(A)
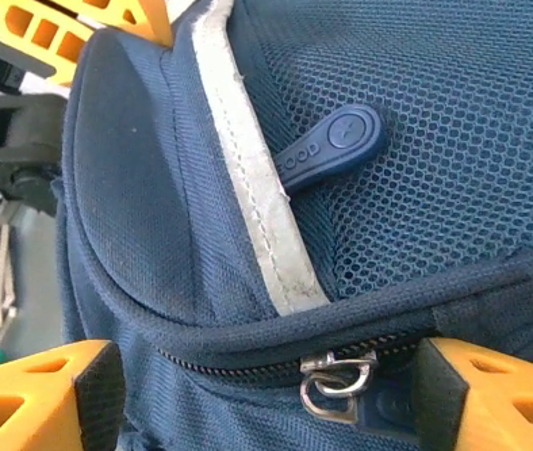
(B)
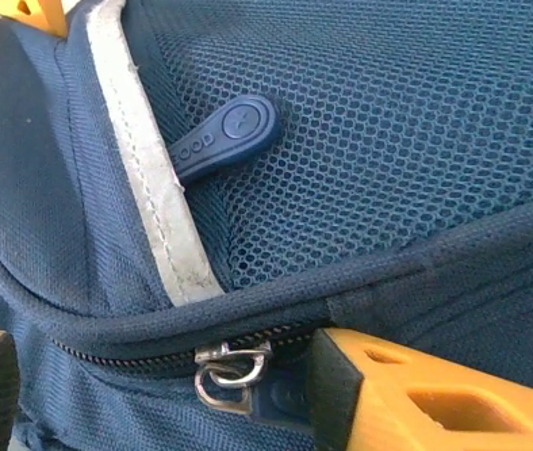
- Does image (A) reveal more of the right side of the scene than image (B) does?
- no
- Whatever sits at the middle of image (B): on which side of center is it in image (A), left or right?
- right
